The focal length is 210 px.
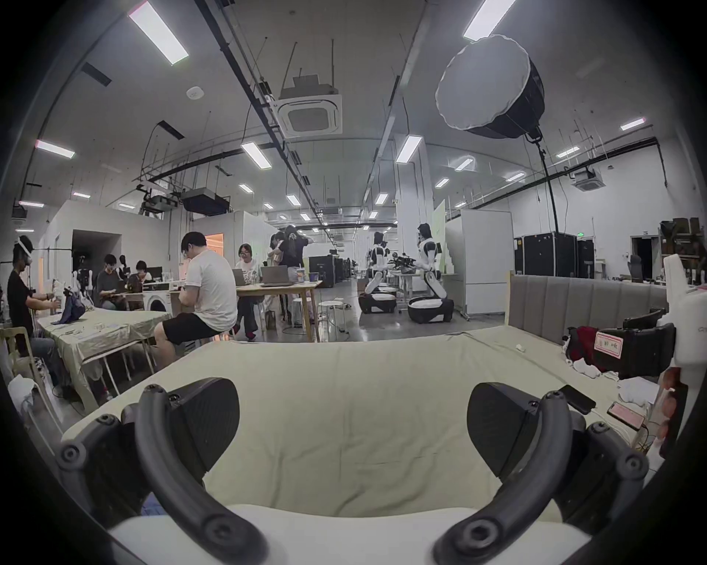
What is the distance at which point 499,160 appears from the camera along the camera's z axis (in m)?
5.818

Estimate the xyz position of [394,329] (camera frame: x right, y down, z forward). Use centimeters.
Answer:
(57.5, 66.0, 293.8)

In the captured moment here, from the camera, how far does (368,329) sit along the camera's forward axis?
9.815ft

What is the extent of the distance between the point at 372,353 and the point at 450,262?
3.153 meters

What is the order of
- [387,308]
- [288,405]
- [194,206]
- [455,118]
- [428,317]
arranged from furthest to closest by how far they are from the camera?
[194,206]
[387,308]
[428,317]
[455,118]
[288,405]

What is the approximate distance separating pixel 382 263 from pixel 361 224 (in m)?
4.417

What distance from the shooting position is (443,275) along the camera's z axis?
3794 millimetres

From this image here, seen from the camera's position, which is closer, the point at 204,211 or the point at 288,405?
the point at 288,405

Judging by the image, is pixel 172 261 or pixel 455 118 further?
pixel 172 261

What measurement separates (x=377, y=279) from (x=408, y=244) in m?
2.529

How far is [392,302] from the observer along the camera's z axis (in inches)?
150.97

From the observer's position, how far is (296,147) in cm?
582.3

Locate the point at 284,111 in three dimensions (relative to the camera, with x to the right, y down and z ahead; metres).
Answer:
(-1.019, -2.517, 2.277)

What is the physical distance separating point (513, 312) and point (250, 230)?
24.855 ft

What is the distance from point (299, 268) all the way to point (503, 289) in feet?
10.392

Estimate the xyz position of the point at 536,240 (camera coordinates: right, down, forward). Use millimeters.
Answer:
(3682, -860, 3130)

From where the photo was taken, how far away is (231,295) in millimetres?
1478

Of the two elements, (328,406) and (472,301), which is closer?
(328,406)

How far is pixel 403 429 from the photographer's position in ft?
1.490

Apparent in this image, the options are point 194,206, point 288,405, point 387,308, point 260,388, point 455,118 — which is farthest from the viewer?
point 194,206

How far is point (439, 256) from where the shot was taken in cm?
340.4

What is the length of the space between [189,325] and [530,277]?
228.2cm

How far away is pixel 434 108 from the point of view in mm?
3802
